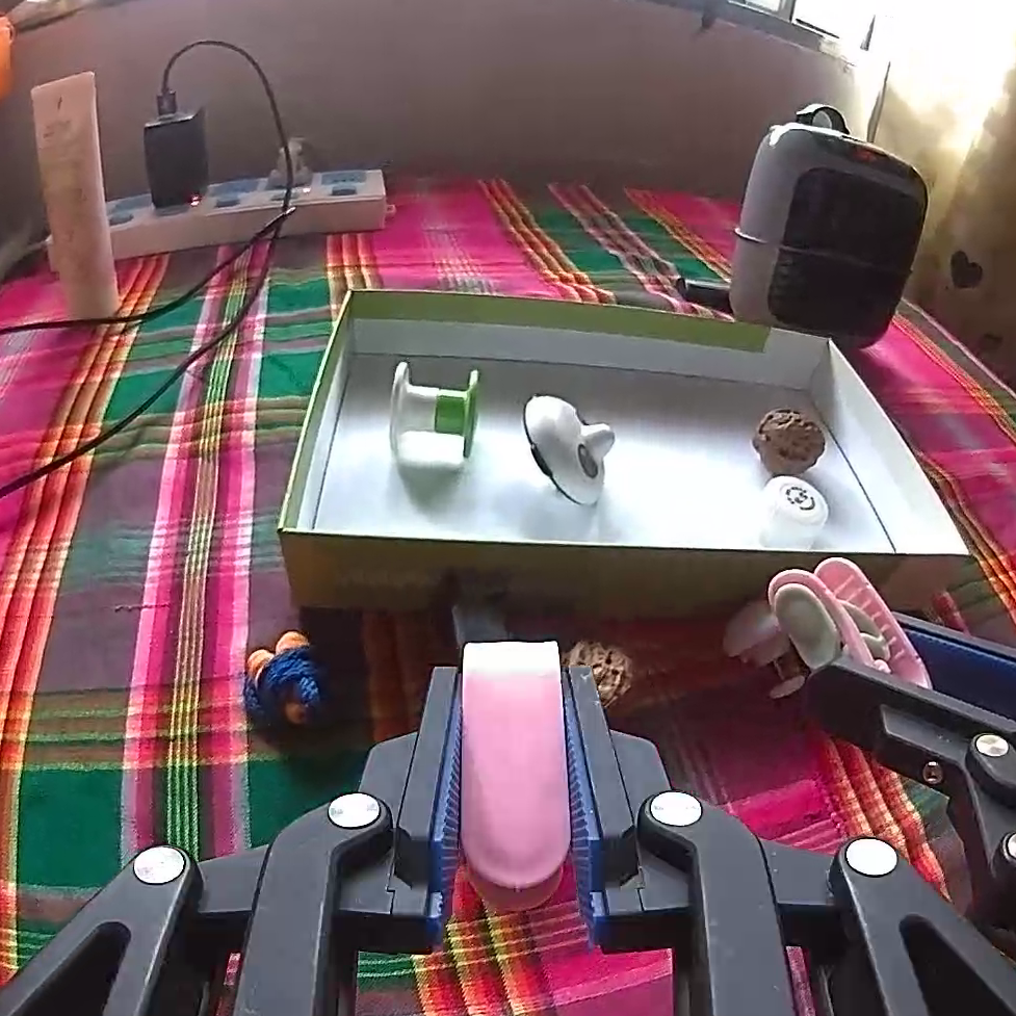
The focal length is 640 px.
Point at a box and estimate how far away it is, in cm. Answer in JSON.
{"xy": [339, 537], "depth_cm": 17.0}
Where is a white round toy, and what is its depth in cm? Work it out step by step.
Position in the image: (570, 448)
Edges: (524, 423), (605, 473)
Apparent size = √((605 − 524)² + (473 − 423)²) = 95 px
Real size ≈ 3.5 cm
Depth = focal length × real size ÷ apparent size = 640 × 3.5 ÷ 95 = 23.6 cm
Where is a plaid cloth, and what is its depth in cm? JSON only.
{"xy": [9, 706], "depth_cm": 15.3}
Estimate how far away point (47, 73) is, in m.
0.344
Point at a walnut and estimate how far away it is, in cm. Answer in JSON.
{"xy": [789, 439], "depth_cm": 24.9}
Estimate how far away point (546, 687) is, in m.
0.109
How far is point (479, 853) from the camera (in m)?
0.092
